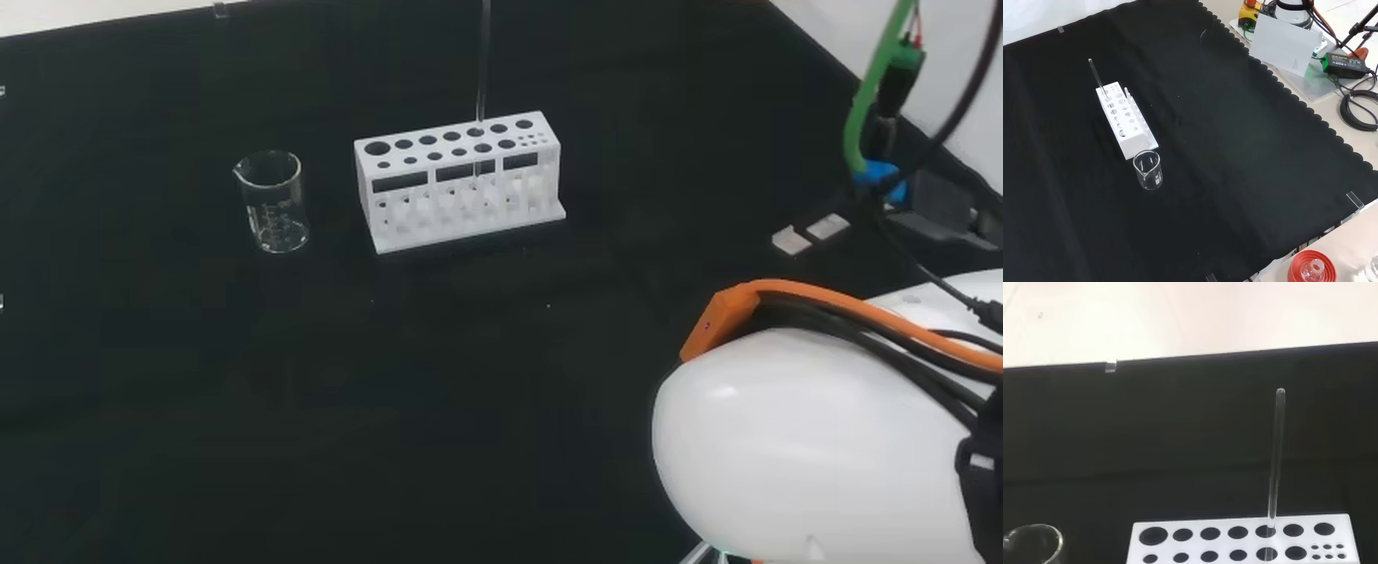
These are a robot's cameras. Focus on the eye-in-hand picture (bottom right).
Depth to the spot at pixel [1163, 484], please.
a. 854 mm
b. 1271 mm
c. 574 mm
a

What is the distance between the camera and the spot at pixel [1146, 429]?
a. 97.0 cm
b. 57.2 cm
a

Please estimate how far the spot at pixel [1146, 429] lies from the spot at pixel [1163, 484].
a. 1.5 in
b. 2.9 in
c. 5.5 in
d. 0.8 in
c

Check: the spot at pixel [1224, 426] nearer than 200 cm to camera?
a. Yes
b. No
a

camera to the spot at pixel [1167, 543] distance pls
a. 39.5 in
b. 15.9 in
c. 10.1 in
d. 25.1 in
d

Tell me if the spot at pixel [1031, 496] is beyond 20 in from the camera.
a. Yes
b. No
a

